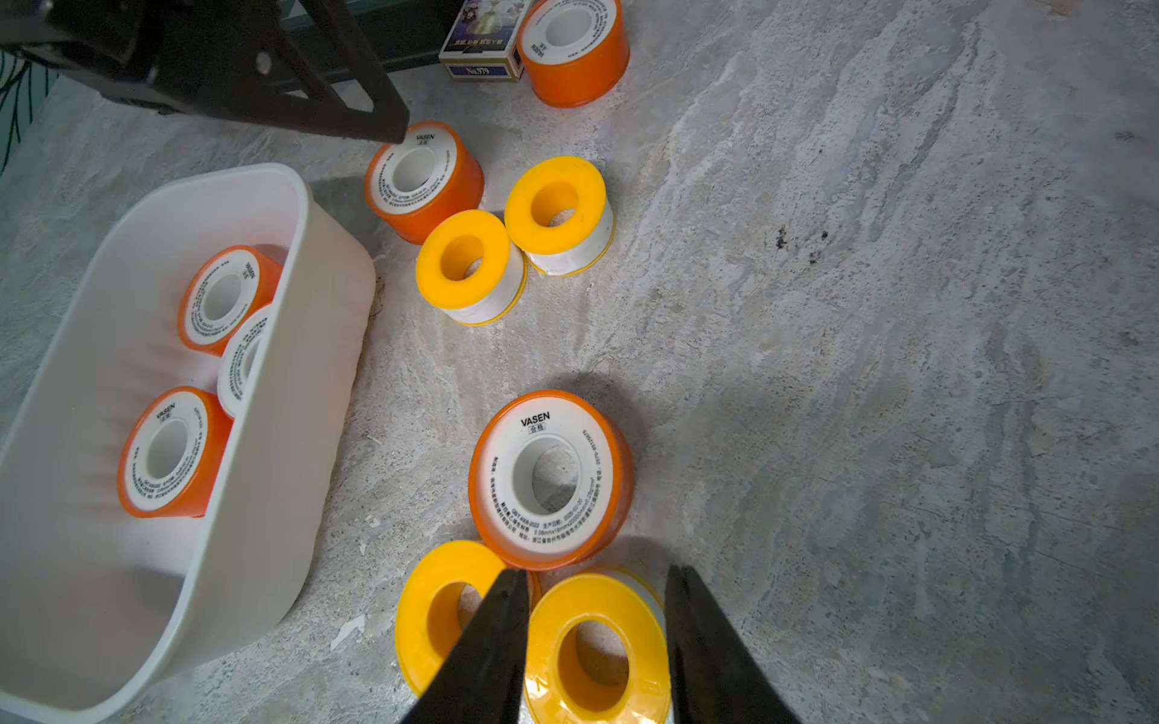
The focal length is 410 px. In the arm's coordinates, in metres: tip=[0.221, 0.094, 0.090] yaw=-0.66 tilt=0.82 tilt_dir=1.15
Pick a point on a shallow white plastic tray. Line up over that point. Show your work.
Shallow white plastic tray: pixel (130, 599)
Going straight down, the gripper lands at: (639, 552)
Error right in the image ≈ -0.292 m
Error up in the image ≈ -0.033 m
Image right, in the arm's axes = (cos(yaw), sin(yaw)) = (cos(-0.66), sin(-0.66)) = (0.790, -0.613)
Image up, in the arm's axes = (-sin(yaw), cos(yaw)) = (0.613, 0.790)
Move = error right × image right + error up × image up = -0.292 × (0.790, -0.613) + (-0.033) × (0.613, 0.790) = (-0.251, 0.153) m
Goal = tip + move = (0.221, 0.094) + (-0.251, 0.153) = (-0.030, 0.247) m
Length of the move = √((-0.251)² + 0.153²) = 0.294 m
Lined up to begin with (within 0.02 m)? 0.294 ≥ 0.02, so no
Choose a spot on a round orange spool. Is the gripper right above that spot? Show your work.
Round orange spool: pixel (424, 177)
Going straight down, the gripper lands at: (639, 552)
Error right in the image ≈ -0.134 m
Error up in the image ≈ 0.206 m
Image right, in the arm's axes = (cos(yaw), sin(yaw)) = (cos(-0.66), sin(-0.66)) = (0.790, -0.613)
Image up, in the arm's axes = (-sin(yaw), cos(yaw)) = (0.613, 0.790)
Move = error right × image right + error up × image up = -0.134 × (0.790, -0.613) + 0.206 × (0.613, 0.790) = (0.020, 0.245) m
Goal = tip + move = (0.221, 0.094) + (0.020, 0.245) = (0.241, 0.339) m
Length of the move = √(0.020² + 0.245²) = 0.246 m
Lined up (within 0.02 m)? 0.246 ≥ 0.02, so no
